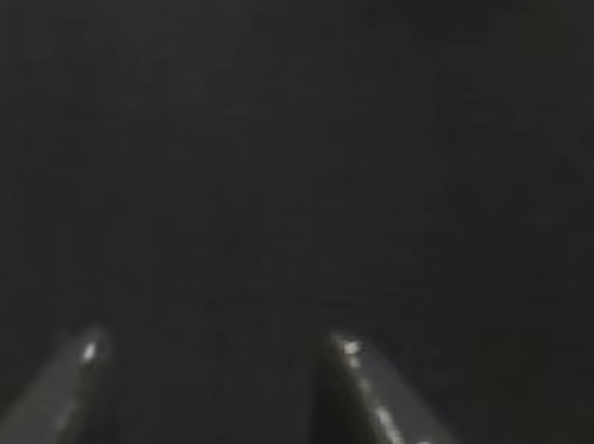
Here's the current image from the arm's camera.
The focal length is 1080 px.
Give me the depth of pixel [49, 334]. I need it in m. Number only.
0.316
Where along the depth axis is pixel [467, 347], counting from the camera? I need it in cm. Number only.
33.1
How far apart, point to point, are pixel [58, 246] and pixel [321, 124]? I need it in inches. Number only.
4.0
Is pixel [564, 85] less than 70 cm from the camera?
Yes
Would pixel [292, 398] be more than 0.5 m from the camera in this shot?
No
